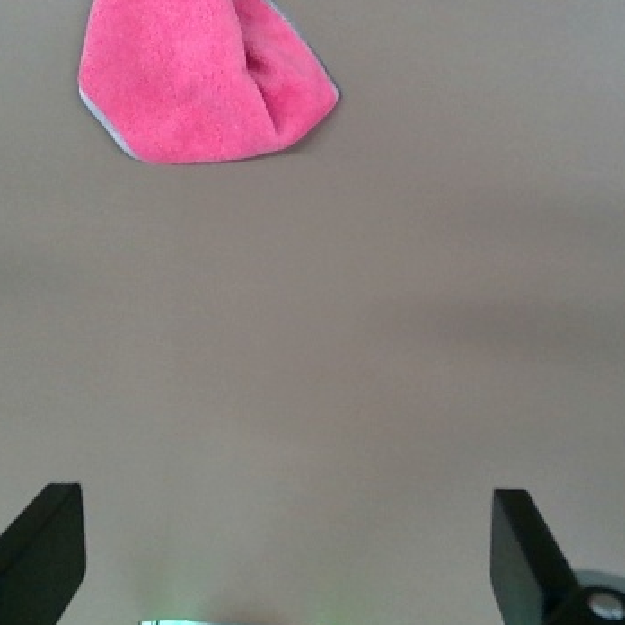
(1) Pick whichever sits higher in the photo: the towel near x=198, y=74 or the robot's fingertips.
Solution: the towel near x=198, y=74
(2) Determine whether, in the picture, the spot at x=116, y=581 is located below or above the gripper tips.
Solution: below
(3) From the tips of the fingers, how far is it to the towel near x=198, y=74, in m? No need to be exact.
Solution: 0.41 m
